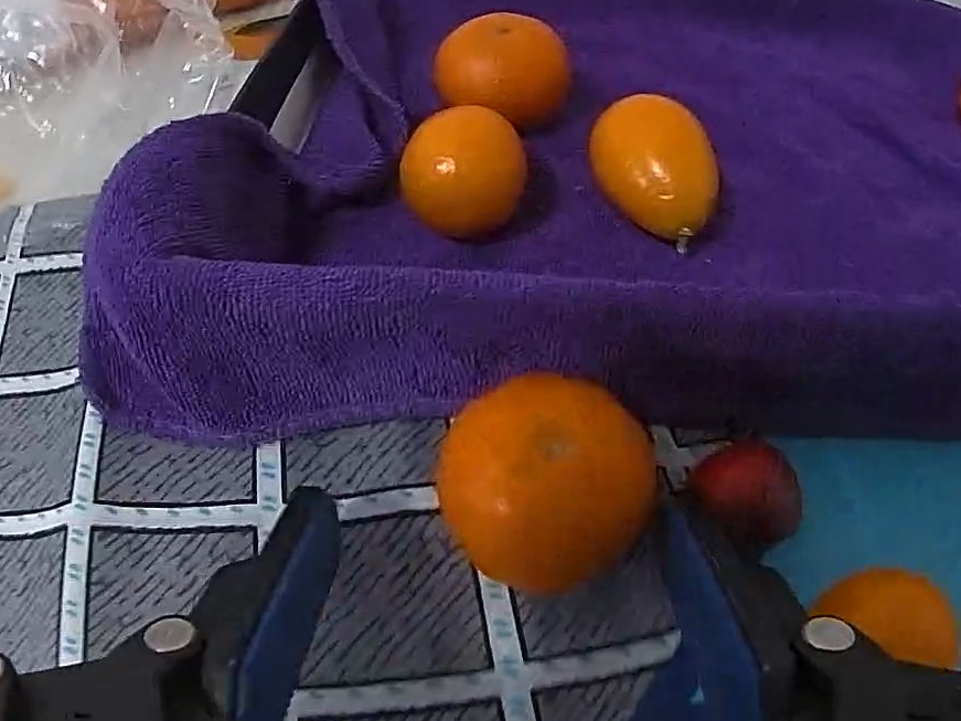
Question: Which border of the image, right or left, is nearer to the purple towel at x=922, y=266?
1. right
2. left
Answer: 1.

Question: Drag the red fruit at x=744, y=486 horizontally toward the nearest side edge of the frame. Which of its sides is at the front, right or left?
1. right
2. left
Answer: 1.

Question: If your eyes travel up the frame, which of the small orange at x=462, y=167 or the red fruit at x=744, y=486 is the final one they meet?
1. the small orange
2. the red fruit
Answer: 1.

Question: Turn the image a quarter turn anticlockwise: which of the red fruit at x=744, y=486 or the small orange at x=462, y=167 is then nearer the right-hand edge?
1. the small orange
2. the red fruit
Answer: 2.

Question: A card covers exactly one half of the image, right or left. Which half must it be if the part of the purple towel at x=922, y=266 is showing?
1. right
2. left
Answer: 2.

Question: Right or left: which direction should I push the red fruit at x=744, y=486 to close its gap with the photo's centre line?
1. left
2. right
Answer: 1.

